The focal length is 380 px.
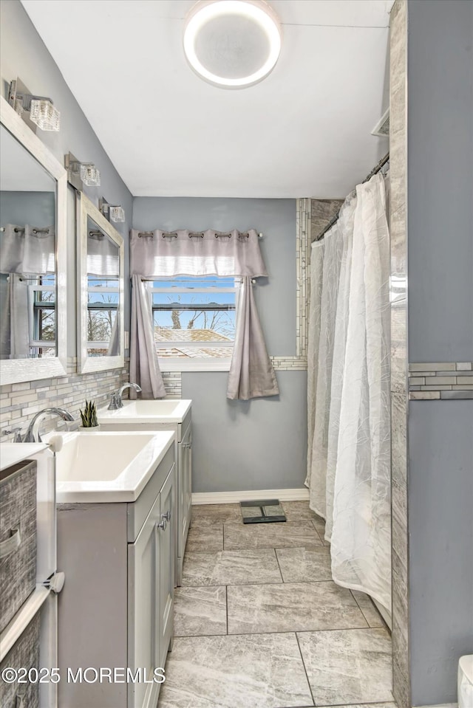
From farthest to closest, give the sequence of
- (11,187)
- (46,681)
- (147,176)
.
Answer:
(147,176)
(11,187)
(46,681)

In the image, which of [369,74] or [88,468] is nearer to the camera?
[88,468]

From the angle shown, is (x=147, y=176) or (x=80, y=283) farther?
(x=147, y=176)

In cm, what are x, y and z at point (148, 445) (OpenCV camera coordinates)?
(-31, 32, 132)

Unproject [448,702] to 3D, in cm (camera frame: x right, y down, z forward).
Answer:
(69, 113, 121)

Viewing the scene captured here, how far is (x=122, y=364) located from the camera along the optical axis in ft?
8.37

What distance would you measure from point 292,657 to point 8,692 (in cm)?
117

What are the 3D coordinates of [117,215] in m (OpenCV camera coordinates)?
(-0.73, -0.84, 2.28)

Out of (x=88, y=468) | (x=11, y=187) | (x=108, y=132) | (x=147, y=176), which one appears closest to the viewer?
(x=11, y=187)

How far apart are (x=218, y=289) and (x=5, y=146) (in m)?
1.95

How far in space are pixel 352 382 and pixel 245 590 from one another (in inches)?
46.6

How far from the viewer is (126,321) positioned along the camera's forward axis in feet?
9.18

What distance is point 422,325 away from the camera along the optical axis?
1227 millimetres

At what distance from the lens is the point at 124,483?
94cm

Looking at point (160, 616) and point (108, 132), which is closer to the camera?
point (160, 616)

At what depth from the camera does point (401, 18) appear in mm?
1254

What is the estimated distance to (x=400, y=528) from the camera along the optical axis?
4.15 ft

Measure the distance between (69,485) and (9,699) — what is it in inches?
15.4

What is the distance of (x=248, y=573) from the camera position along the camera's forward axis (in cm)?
204

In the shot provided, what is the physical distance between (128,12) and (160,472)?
64.6 inches

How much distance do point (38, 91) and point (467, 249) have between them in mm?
1664

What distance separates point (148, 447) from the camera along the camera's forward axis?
129 cm

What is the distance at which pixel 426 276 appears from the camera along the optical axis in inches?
48.1
